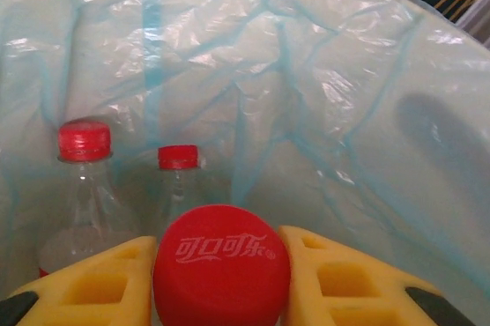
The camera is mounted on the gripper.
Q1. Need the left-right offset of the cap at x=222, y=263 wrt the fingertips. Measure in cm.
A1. right 0.1 centimetres

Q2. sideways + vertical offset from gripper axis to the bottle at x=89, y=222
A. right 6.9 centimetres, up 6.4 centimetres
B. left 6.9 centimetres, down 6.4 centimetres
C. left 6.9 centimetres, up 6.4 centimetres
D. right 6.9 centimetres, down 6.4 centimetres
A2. B

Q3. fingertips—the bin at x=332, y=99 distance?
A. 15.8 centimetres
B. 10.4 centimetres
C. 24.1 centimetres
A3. B

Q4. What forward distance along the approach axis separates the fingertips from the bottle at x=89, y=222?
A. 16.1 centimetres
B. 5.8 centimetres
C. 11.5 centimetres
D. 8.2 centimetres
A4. D

